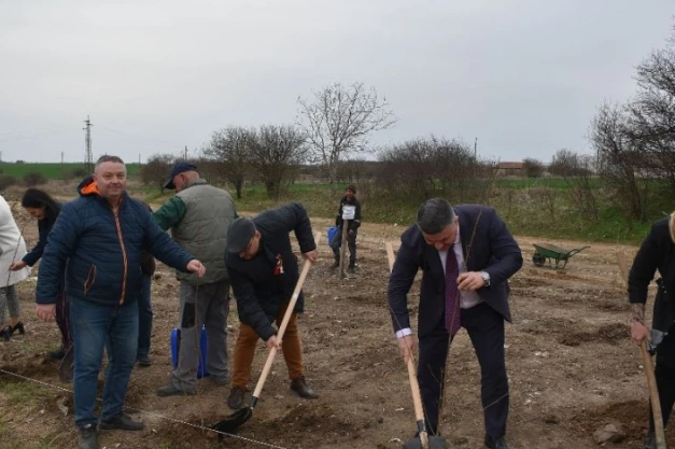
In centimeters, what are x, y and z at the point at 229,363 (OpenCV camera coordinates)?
(-101, 130, 597)

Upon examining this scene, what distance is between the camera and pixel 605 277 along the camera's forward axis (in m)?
11.3

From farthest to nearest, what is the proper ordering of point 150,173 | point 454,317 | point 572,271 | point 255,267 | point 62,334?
1. point 150,173
2. point 572,271
3. point 62,334
4. point 255,267
5. point 454,317

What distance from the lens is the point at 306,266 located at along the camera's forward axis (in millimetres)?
4881

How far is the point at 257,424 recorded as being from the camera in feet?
14.3

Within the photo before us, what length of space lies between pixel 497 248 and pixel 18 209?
2243 centimetres

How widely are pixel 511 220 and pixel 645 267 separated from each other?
1627 cm

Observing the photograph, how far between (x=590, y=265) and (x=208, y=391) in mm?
9851

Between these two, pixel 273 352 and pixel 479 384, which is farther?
pixel 479 384

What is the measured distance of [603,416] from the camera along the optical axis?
457 centimetres

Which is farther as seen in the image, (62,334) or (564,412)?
(62,334)

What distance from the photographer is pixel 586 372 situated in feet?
18.5

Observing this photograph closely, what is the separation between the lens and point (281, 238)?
4687 millimetres

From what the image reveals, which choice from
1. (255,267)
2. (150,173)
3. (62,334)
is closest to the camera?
(255,267)

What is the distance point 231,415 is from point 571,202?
56.8ft

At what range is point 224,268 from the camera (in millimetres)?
4982

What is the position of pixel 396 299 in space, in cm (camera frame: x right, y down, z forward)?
(35, 45, 383)

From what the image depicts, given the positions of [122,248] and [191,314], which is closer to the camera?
[122,248]

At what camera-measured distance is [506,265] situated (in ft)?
11.9

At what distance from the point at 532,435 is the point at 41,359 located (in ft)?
14.1

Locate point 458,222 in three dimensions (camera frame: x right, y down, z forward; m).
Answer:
(0.68, -0.01, 3.67)

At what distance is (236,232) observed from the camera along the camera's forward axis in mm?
4335

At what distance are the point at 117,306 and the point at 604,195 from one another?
1753cm
